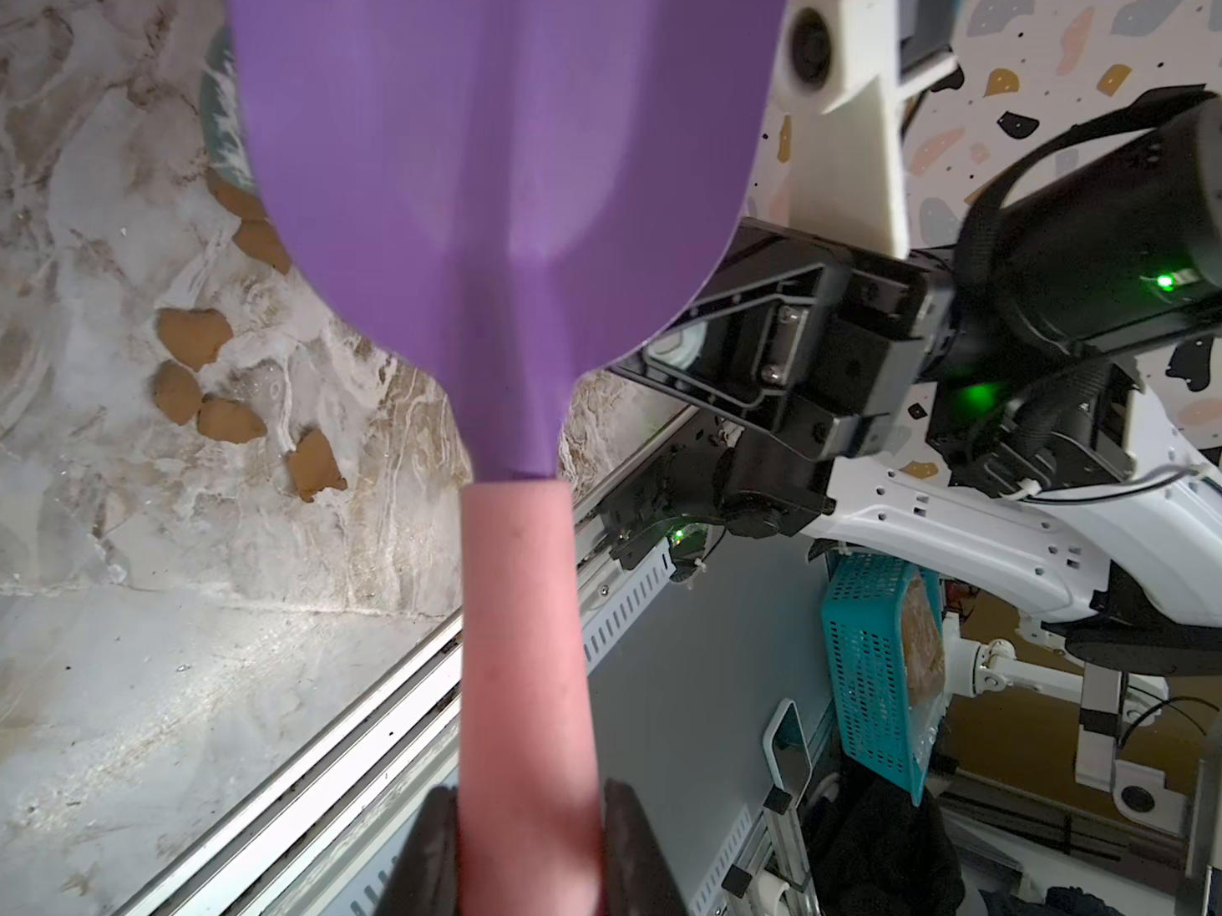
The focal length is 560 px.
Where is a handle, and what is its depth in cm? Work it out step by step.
Pixel: (529, 763)
Edges: (460, 732), (591, 728)
Apparent span = sqrt((591 - 460)^2 + (732 - 728)^2) = 131 px
Physical span: about 1.9 cm
Distance = focal length * physical span / apparent span = 560 * 1.9 / 131 = 8.1 cm
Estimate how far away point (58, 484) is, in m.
0.254
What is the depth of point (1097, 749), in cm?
58.7
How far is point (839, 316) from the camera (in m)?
0.202
